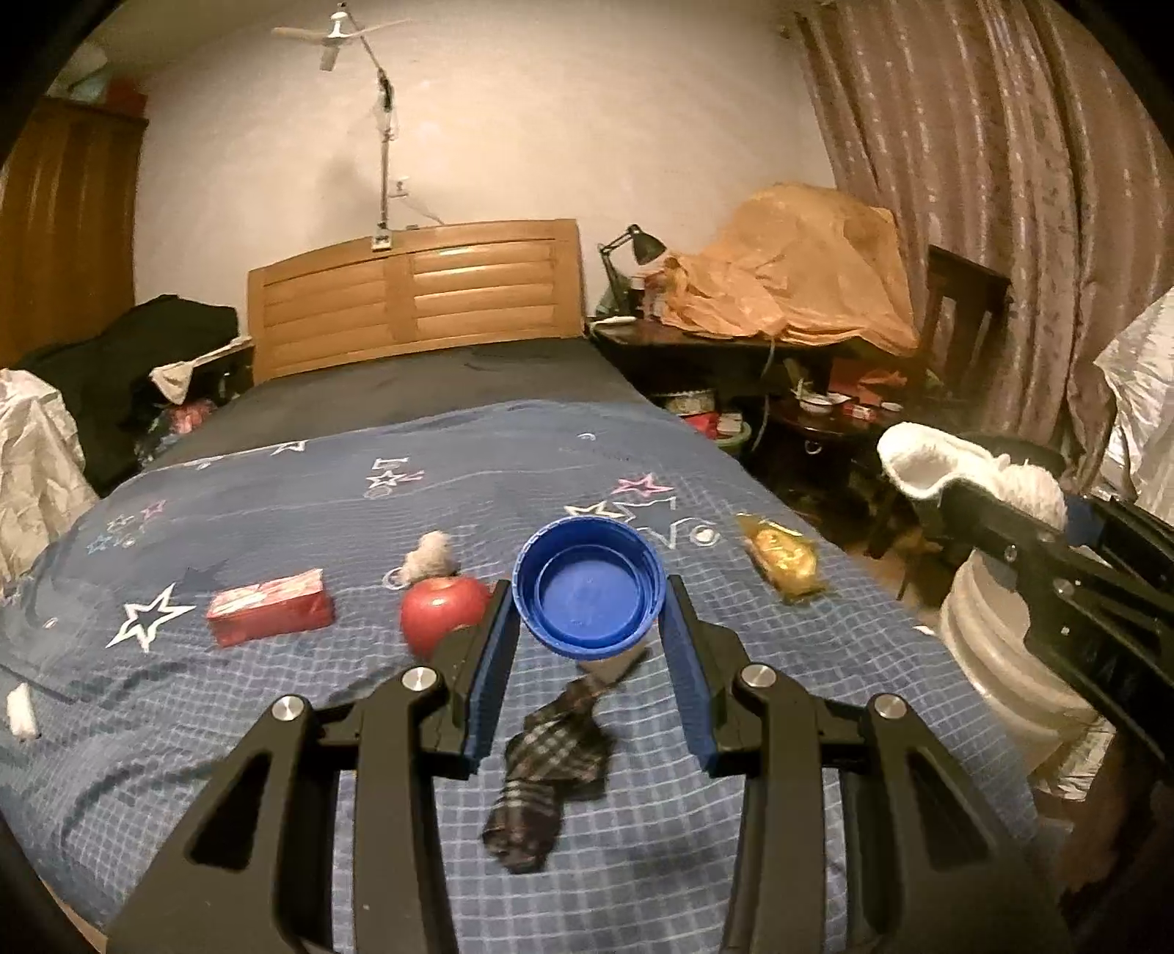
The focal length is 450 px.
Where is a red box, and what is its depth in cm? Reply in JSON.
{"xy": [267, 606], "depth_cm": 32.3}
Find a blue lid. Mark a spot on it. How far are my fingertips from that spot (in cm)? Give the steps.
Where the fingertips would meet: pixel (593, 603), depth ≈ 13.1 cm
Blue lid: pixel (588, 585), depth ≈ 11.8 cm
Forward = object depth - fingertip depth = 11.8 - 13.1 = -1.3 cm
Right of the fingertips ≈ -0.1 cm
Down from the fingertips ≈ -0.8 cm
Total distance = sqrt(forward^2 + right^2 + down^2) = sqrt((-1.3)^2 + (-0.1)^2 + (-0.8)^2) = 1.5 cm
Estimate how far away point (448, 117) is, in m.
1.348
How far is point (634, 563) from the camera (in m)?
0.121
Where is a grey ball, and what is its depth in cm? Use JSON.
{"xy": [431, 552], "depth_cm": 41.0}
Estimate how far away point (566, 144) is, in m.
1.509
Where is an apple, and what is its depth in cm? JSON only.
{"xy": [439, 613], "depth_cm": 30.2}
